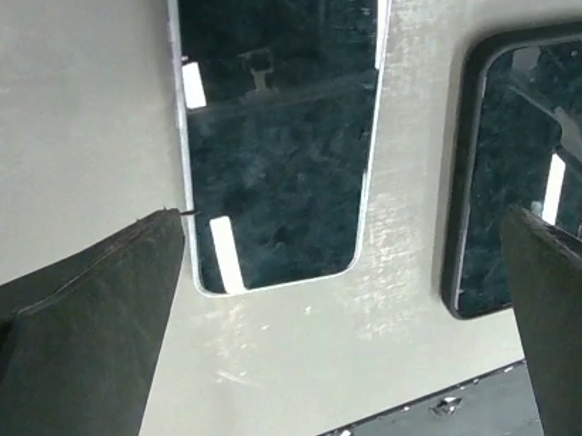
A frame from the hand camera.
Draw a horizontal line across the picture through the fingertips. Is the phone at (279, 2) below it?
No.
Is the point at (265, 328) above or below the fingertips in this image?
In the image, the point at (265, 328) is below the fingertips.
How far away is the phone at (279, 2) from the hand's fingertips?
About 7.4 cm from the phone at (279, 2).
